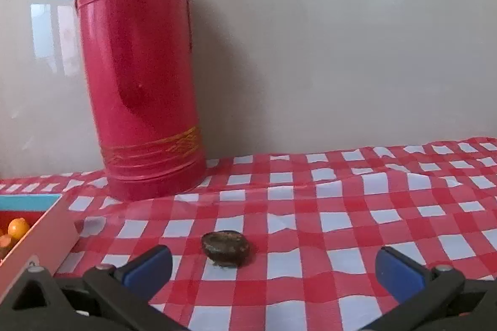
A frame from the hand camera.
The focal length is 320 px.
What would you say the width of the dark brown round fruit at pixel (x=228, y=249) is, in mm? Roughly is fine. Around 41 mm.
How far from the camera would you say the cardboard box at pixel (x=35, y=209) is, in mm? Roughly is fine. Around 290 mm.
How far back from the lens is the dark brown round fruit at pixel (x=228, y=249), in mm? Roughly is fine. Around 258 mm.
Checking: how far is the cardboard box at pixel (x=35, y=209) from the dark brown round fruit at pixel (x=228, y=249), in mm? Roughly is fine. Around 245 mm.
